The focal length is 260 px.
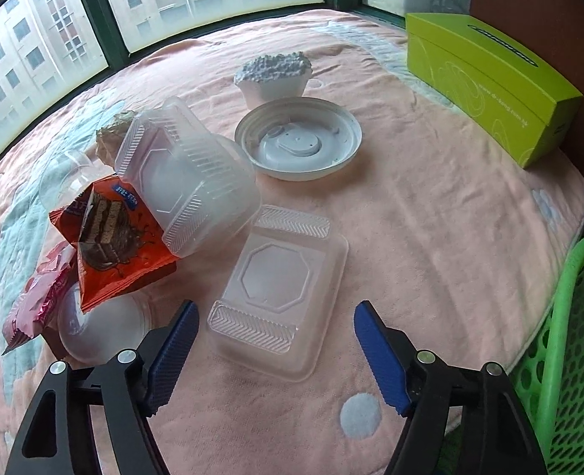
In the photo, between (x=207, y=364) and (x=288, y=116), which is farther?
(x=288, y=116)

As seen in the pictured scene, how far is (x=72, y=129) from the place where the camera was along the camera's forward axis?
0.290 meters

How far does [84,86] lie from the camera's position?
0.391m

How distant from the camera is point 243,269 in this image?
123 mm

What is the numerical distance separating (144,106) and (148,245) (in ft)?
0.858

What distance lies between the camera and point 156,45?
427 millimetres

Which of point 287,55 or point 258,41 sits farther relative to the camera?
point 258,41

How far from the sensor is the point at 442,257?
0.139m

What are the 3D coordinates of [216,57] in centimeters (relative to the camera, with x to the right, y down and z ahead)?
(-11.7, -29.2, 33.3)

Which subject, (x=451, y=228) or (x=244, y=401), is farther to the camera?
(x=451, y=228)

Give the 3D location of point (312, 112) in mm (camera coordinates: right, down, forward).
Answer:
(19, -106, 202)

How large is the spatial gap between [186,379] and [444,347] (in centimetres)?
13.9

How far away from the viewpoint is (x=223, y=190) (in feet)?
0.377

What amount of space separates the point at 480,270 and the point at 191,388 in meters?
0.182

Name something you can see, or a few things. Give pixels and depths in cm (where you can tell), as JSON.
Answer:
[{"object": "pink blanket", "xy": [422, 226], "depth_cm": 15.1}, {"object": "clear clamshell box", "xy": [186, 184]}, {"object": "paper ball", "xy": [112, 133], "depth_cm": 13.3}, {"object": "flat clear plastic tray", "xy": [283, 285]}, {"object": "green mesh basket", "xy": [569, 344]}, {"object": "green tissue box", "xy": [493, 74]}]

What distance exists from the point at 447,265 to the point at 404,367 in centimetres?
9.1

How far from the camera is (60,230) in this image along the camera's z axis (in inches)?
4.60

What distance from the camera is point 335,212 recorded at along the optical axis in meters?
0.162
